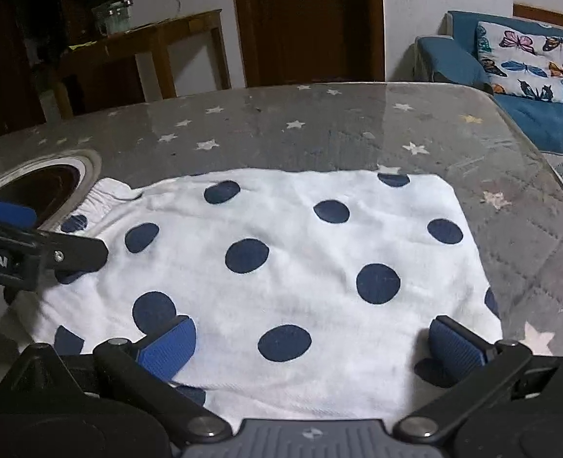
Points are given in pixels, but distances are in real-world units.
[request] distance from pixel x=562, y=141 to pixel x=252, y=344?
[reply] ~1490 millimeters
[request] I'd like the distance from the camera to pixel x=538, y=228.
[reply] ~201 millimeters
[request] Please tell me the depth of pixel x=562, y=141 as seen from the camera.
[reply] ~1065 millimeters
[request] Not the pixel distance, the real one: how far is pixel x=217, y=133 from pixel x=338, y=75?
[reply] ~2073 millimeters
[request] In terms of distance from the camera, does pixel x=338, y=75 exceed pixel x=213, y=105? Reply YES or NO.
[reply] YES
